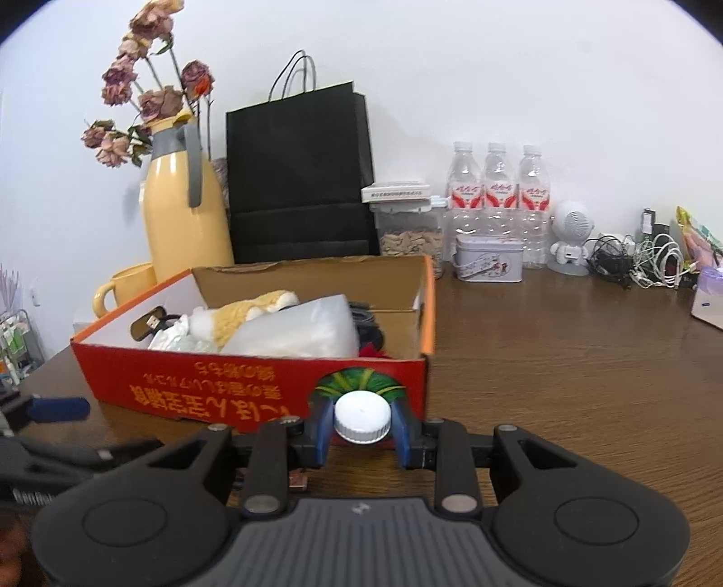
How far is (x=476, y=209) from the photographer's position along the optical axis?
0.526 m

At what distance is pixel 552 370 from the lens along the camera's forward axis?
0.870ft

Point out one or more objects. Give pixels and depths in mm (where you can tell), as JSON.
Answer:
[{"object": "dark wooden desk", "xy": [565, 361], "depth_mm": 276}, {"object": "plush toy", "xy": [244, 316]}, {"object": "clear plastic bag", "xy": [298, 329]}, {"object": "white screw cap", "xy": [361, 417], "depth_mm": 132}, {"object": "small tin", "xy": [488, 259], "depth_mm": 478}, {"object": "black paper bag", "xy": [298, 171], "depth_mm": 505}]

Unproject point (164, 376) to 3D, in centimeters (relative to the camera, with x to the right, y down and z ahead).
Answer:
(-14.4, 3.7, 21.3)

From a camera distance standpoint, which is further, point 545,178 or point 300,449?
point 545,178

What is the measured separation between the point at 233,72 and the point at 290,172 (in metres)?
0.328

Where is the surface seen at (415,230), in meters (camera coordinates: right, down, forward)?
(0.082, -0.145, 0.493)

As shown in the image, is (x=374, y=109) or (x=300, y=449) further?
(x=374, y=109)

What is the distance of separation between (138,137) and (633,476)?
87.4 cm

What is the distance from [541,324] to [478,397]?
0.163m

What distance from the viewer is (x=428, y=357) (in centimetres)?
17.4

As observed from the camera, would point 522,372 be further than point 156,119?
No

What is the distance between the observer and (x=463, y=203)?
525mm

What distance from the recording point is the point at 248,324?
23.2cm

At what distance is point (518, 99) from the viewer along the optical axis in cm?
46.3

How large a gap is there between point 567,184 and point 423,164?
283mm

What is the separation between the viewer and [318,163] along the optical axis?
0.490 metres

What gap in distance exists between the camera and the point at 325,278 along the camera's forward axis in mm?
401
